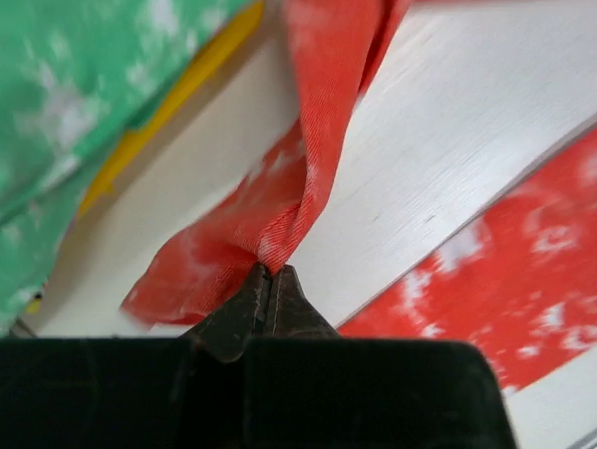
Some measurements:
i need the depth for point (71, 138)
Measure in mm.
212 millimeters
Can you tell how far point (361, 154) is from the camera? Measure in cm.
33 centimeters
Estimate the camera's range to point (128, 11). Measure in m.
0.21 meters
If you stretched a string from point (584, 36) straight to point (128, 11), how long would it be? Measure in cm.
34 centimeters
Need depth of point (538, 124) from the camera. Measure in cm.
33 centimeters
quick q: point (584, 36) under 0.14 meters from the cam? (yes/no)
No
